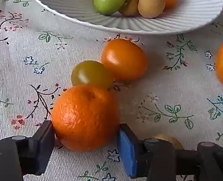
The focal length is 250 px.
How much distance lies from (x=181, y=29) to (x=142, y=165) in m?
0.118

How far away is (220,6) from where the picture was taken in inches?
8.65

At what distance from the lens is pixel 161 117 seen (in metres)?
0.186

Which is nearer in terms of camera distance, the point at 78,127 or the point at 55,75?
the point at 78,127

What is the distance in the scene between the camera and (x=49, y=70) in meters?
0.205

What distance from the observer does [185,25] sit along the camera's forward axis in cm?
20.0

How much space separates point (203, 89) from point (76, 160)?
0.122 metres

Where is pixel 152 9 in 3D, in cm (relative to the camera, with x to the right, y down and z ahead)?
(3.9, -7.4, 22.3)

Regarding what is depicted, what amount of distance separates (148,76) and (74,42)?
0.239 ft

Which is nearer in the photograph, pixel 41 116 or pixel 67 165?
pixel 67 165

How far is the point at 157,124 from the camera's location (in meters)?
0.182

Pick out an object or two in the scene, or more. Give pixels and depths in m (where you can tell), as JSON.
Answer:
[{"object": "mandarin", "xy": [85, 116], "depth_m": 0.141}, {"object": "orange tomato", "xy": [124, 59], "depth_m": 0.190}, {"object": "small yellowish fruit", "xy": [174, 143]}, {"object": "yellow-green tomato", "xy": [92, 74], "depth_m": 0.177}]

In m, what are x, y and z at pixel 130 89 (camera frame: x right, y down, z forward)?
(0.015, -0.001, 0.201)

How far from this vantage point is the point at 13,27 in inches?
8.78

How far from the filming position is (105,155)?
0.163 meters

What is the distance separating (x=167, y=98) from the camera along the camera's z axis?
19.9 centimetres

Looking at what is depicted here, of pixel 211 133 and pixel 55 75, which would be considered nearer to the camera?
pixel 211 133
